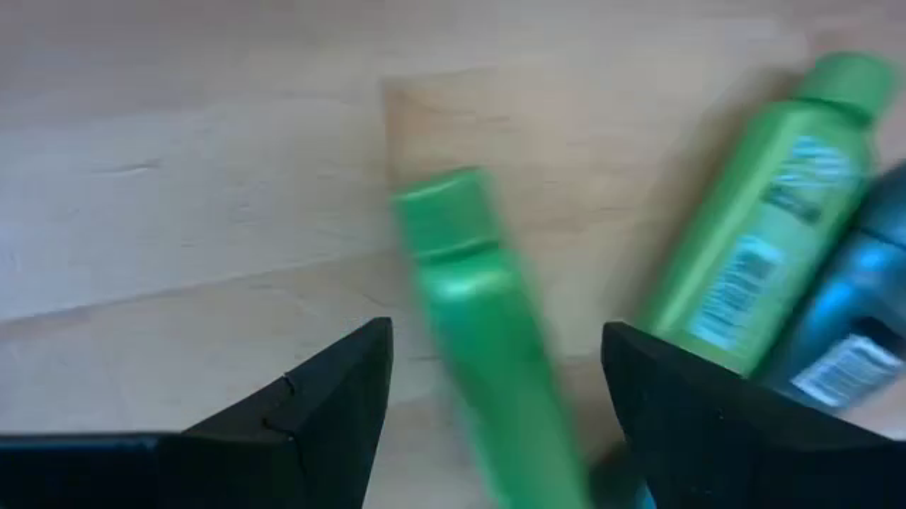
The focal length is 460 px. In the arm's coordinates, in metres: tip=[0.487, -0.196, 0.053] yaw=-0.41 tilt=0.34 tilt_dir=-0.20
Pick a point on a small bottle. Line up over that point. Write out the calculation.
Small bottle: at (835, 361)
Going straight down, the gripper lands at: (492, 331)
Offset right in the image: about 0.102 m
Offset up in the image: about -0.017 m
Image right, in the arm's axes = (cos(yaw), sin(yaw)) = (cos(-0.41), sin(-0.41)) = (0.917, -0.399)
Image up, in the arm's axes = (-sin(yaw), cos(yaw)) = (0.399, 0.917)
Move = offset right * image right + offset up * image up = 0.102 * (0.917, -0.399) + (-0.017) * (0.399, 0.917) = (0.087, -0.056) m
Target = tip + move = (0.487, -0.196) + (0.087, -0.056) = (0.574, -0.252) m
Length of the move = sqrt(0.087^2 + (-0.056)^2) = 0.103 m
Already lined up (within 0.02 m)? 0.103 >= 0.02, so no
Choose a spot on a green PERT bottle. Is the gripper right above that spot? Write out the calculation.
Green PERT bottle: at (784, 197)
Going straight down, the gripper lands at: (492, 331)
Offset right in the image: about 0.084 m
Offset up in the image: about 0.031 m
Image right, in the arm's axes = (cos(yaw), sin(yaw)) = (cos(-0.41), sin(-0.41)) = (0.917, -0.399)
Image up, in the arm's axes = (-sin(yaw), cos(yaw)) = (0.399, 0.917)
Move = offset right * image right + offset up * image up = 0.084 * (0.917, -0.399) + 0.031 * (0.399, 0.917) = (0.089, -0.005) m
Target = tip + move = (0.487, -0.196) + (0.089, -0.005) = (0.576, -0.201) m
Length of the move = sqrt(0.089^2 + (-0.005)^2) = 0.089 m
Lined up (within 0.02 m)? 0.089 >= 0.02, so no
